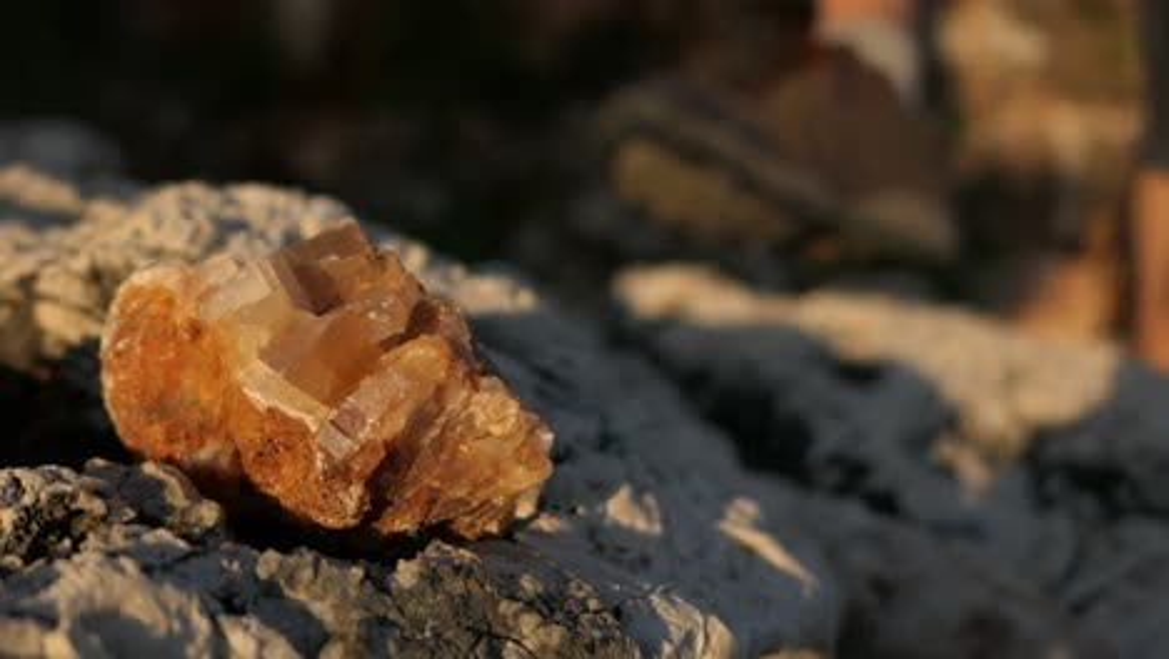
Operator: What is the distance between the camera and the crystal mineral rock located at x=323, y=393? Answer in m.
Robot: approx. 0.60 meters
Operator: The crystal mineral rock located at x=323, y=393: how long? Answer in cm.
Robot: approx. 10 centimeters
